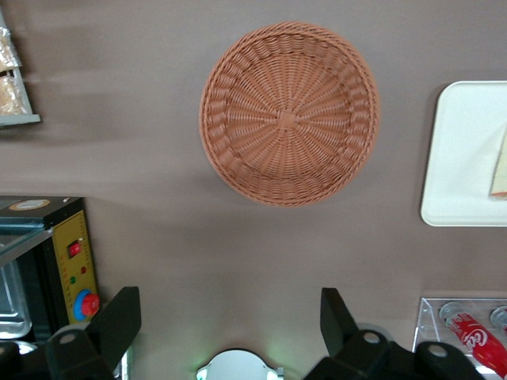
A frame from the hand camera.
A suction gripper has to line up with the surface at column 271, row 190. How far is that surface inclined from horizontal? 50 deg
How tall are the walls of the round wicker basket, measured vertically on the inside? 4.5 centimetres
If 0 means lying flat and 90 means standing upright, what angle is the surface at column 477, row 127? 0 deg
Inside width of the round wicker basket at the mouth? 27.5 centimetres
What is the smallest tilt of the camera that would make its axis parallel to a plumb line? 16 deg
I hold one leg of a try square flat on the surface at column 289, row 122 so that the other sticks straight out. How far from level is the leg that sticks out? 89 deg
